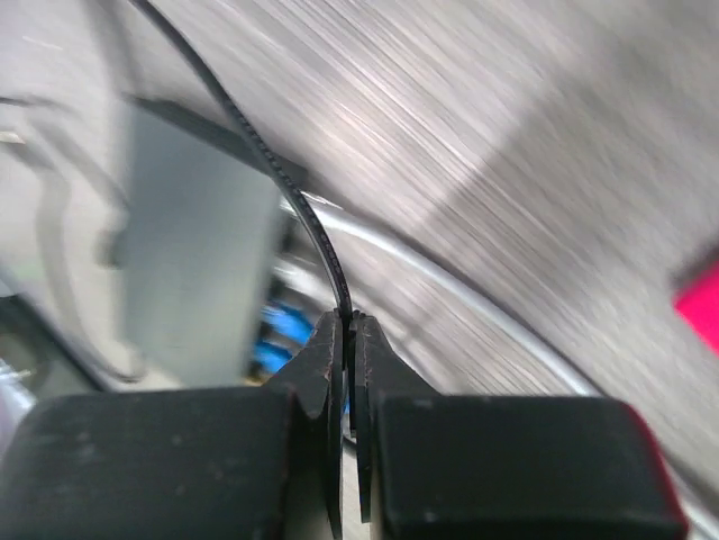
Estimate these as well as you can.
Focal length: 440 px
The estimated distance from the surface at [39, 259] to the surface at [299, 302] is 26 centimeters.
Measured from the camera, the surface at [401, 171] is 18 centimeters away.
Relative to the camera, the surface at [369, 47] sits at a depth of 17 centimeters.
Relative to the camera, the surface at [39, 259] sits at a depth of 35 centimeters.
Relative to the camera, the surface at [249, 282] sits at a depth of 21 centimeters.
The 3D distance between the surface at [401, 171] and the surface at [284, 210] comes to 5 centimeters.
The Euclidean distance from the surface at [249, 282] to the surface at [37, 99] measures 20 centimeters.
